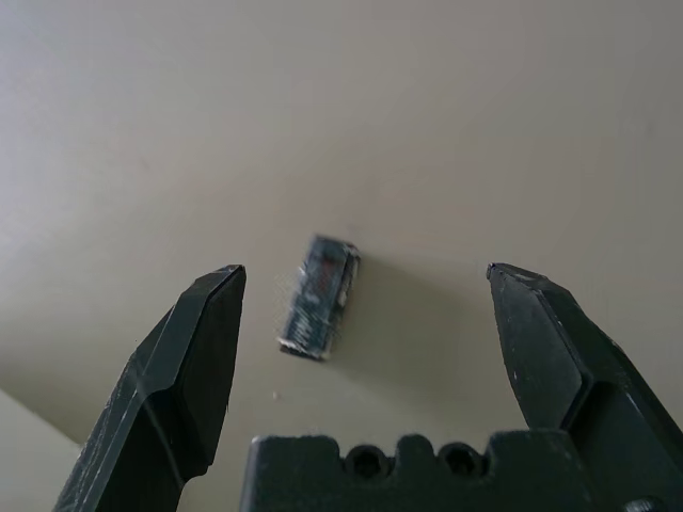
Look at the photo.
(1) distance from the tiny black block at (319,297) to pixel (204,245)?
(a) 6.1 cm
(b) 10.3 cm
(c) 3.6 cm
Solution: (a) 6.1 cm
(2) Give me the range from the camera to the tiny black block at (319,297).
(a) 30.0 cm
(b) 122.2 cm
(c) 60.6 cm
(d) 14.9 cm
Solution: (d) 14.9 cm
(3) For this image, determine the depth of pixel (629,478).
(a) 12.4 cm
(b) 2.3 cm
(c) 4.0 cm
(d) 7.0 cm
Solution: (d) 7.0 cm
(4) Looking at this photo, what's the depth of pixel (204,245)?
(a) 68.2 cm
(b) 9.1 cm
(c) 34.8 cm
(d) 17.8 cm
Solution: (d) 17.8 cm
(5) From pixel (629,478), how far is pixel (565,34)?
(a) 10.8 cm
(b) 22.1 cm
(c) 15.4 cm
Solution: (c) 15.4 cm
(6) Give me the range from the camera to pixel (453,190).
(a) 15.5 cm
(b) 7.4 cm
Solution: (a) 15.5 cm
(7) What depth does the camera see pixel (565,34) at?
(a) 10.0 cm
(b) 15.7 cm
Solution: (b) 15.7 cm
